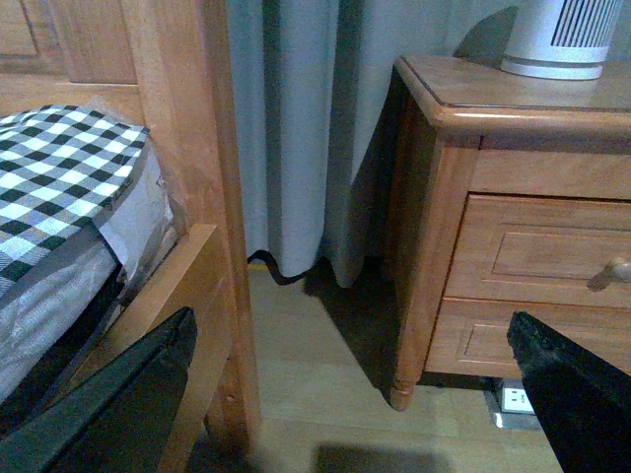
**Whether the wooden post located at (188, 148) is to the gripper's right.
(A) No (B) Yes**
A

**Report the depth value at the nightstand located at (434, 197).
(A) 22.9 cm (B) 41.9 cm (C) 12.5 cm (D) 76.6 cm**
B

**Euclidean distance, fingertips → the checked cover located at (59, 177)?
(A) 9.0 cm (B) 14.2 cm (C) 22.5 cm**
C

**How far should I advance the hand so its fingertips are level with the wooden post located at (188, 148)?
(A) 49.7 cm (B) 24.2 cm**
B

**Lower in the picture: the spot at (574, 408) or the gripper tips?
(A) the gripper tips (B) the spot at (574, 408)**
B

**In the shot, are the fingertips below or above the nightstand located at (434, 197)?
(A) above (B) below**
B

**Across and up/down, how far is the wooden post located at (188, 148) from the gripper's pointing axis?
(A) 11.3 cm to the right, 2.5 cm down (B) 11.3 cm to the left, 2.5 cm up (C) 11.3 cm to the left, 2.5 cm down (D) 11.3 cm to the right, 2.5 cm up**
C

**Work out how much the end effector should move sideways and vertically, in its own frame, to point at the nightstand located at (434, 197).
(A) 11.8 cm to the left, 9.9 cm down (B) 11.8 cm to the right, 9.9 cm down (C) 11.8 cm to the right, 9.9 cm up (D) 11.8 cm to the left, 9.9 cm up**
B

